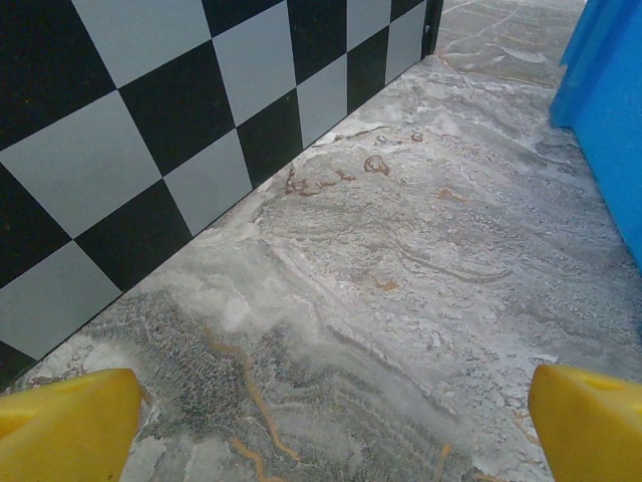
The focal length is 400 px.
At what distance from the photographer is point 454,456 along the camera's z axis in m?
0.131

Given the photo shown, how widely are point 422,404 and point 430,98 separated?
187 millimetres

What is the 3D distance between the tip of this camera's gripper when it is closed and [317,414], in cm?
5.6

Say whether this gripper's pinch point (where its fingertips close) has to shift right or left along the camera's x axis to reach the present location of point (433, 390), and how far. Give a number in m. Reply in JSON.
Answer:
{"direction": "right", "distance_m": 0.039}

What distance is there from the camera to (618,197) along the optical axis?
0.594 ft

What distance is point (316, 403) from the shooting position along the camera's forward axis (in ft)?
0.472

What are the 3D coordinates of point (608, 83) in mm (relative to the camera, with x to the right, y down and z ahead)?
(137, -76, 189)

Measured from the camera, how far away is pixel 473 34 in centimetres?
29.6

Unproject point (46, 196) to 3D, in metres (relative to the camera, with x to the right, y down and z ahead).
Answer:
(-0.091, -0.015, 0.126)

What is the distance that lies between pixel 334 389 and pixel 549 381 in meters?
0.080

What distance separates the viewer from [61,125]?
0.390 ft

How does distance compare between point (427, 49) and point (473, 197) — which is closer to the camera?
point (473, 197)

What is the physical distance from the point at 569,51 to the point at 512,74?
0.059 metres

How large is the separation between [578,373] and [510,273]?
9.5 cm

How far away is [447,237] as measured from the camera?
185mm

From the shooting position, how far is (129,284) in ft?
0.569

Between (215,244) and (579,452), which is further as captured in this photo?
(215,244)

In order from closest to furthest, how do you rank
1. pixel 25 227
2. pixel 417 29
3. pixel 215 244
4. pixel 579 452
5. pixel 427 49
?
pixel 579 452, pixel 25 227, pixel 215 244, pixel 417 29, pixel 427 49

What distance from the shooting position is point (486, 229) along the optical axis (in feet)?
0.614

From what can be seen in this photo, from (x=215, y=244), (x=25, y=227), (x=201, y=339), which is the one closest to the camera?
(x=25, y=227)

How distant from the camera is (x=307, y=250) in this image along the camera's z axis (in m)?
0.185

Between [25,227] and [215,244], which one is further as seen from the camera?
[215,244]

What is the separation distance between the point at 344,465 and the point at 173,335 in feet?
0.276

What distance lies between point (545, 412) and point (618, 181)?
145mm

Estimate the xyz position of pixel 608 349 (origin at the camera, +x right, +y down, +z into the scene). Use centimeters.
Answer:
(10.9, 4.2, 15.0)

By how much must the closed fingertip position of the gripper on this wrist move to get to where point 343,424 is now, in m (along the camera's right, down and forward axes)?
(0.005, 0.030, 0.046)

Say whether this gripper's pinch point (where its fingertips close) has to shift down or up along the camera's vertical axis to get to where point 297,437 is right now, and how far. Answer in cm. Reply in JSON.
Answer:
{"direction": "down", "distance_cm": 3.4}
